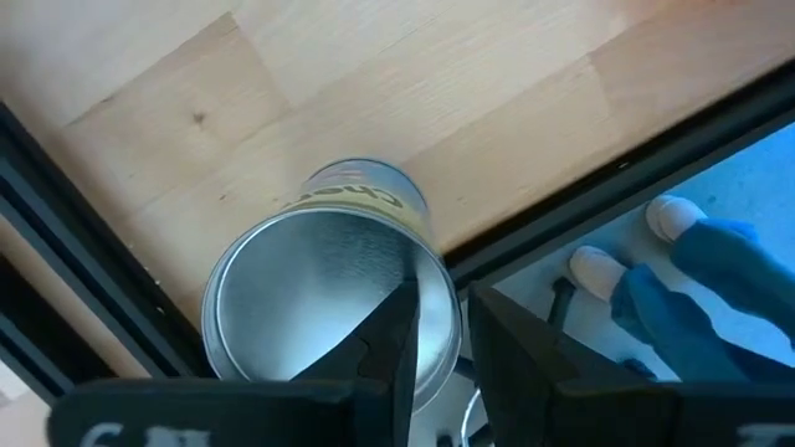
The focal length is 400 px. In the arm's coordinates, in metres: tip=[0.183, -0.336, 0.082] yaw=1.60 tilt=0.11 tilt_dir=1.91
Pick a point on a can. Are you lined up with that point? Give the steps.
Can: at (326, 292)
Spot straight below the gripper: (438, 298)
Gap right in the image ≈ -0.030 m
Gap up in the image ≈ 0.003 m
Image right, in the arm's axes = (cos(yaw), sin(yaw)) = (cos(1.60), sin(1.60)) = (-0.029, 1.000)
Image up, in the arm's axes = (-sin(yaw), cos(yaw)) = (-1.000, -0.029)
Move = gap right * image right + gap up * image up = -0.030 * (-0.029, 1.000) + 0.003 * (-1.000, -0.029) = (-0.002, -0.030) m
Goal = tip + move = (0.183, -0.336) + (-0.002, -0.030) = (0.181, -0.366) m
Distance to move = sqrt((-0.002)^2 + (-0.030)^2) = 0.030 m
Lined up (within 0.02 m)? 0.030 >= 0.02, so no
